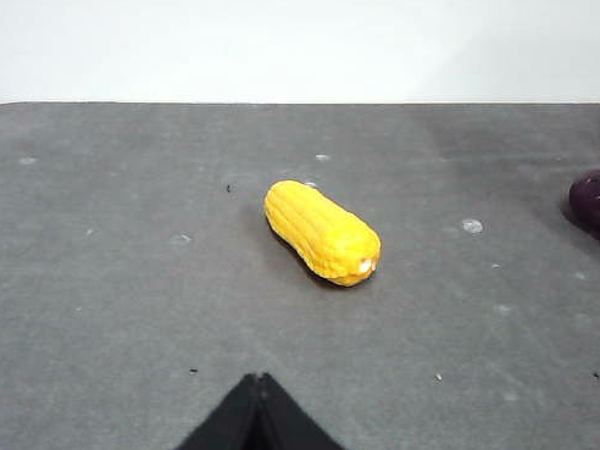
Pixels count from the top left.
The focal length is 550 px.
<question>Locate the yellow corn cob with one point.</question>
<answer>(x=321, y=233)</answer>
